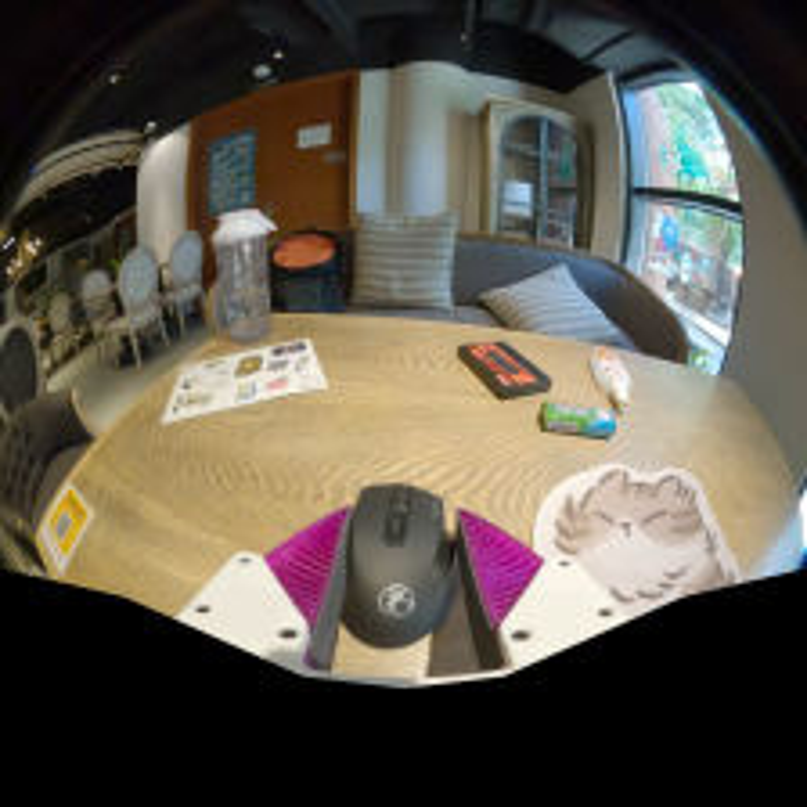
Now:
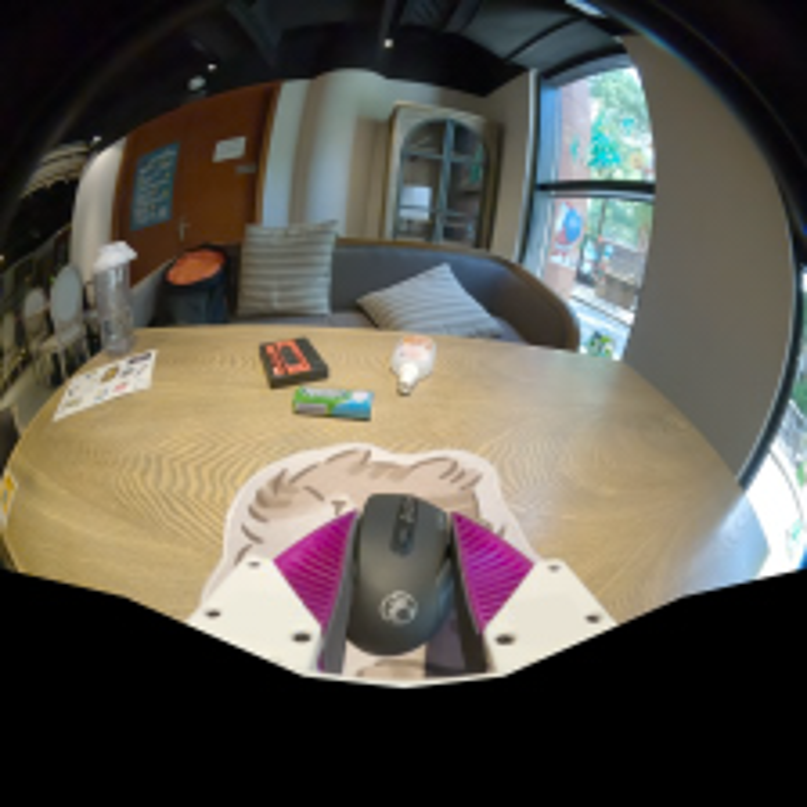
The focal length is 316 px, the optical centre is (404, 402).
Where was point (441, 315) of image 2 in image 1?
[568, 318]
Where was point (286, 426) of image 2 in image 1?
[543, 445]
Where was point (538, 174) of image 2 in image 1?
[633, 177]
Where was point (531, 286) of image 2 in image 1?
[642, 293]
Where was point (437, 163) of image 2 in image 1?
[536, 160]
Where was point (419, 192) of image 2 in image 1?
[520, 188]
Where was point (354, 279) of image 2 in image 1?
[475, 273]
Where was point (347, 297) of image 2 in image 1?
[469, 292]
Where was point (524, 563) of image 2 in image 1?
on the gripper
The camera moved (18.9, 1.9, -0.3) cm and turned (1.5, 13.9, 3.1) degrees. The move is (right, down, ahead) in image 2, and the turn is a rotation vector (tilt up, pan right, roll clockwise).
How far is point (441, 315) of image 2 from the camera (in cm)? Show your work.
In image 1: (568, 318)
Lens distortion: too large to triangulate
Depth: about 116.2 cm
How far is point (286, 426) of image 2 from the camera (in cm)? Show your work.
In image 1: (543, 445)
Lens distortion: too large to triangulate
Depth: about 31.5 cm
